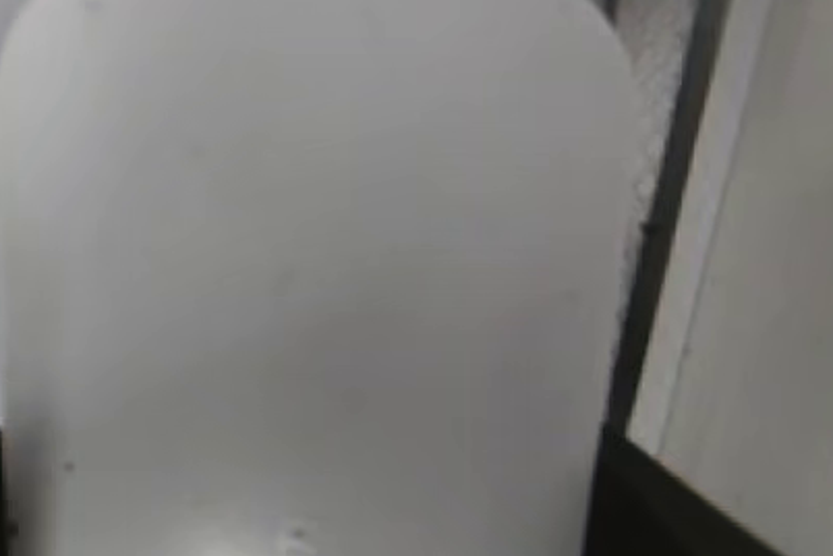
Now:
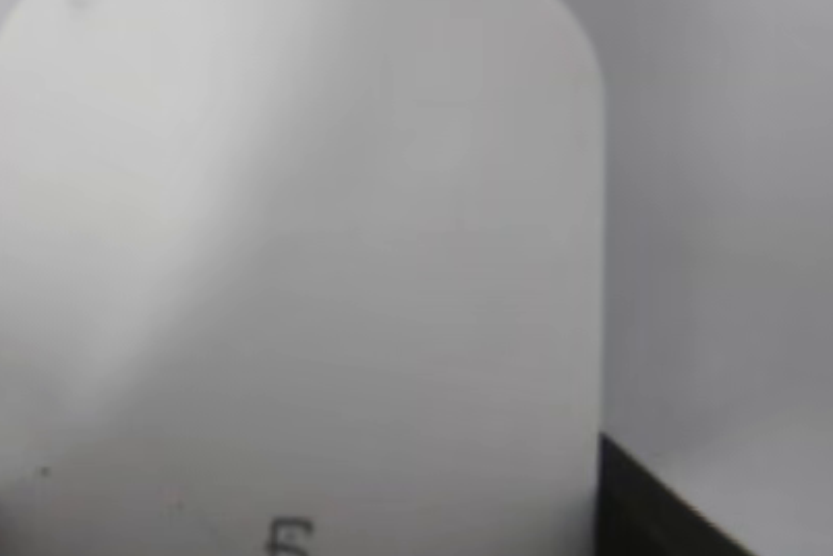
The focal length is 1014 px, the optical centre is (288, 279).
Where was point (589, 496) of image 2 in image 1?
on the gripper
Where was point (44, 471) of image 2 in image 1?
moved
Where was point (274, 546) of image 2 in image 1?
moved
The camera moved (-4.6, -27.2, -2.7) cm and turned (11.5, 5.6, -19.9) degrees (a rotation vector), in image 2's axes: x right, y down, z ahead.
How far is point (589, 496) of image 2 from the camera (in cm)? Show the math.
Match in image 1: it moves with the camera, so can't triangulate
Depth by eye: about 10.1 cm
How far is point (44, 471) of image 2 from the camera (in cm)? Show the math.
Match in image 1: it moved, so can't triangulate
Depth by eye: about 9.6 cm
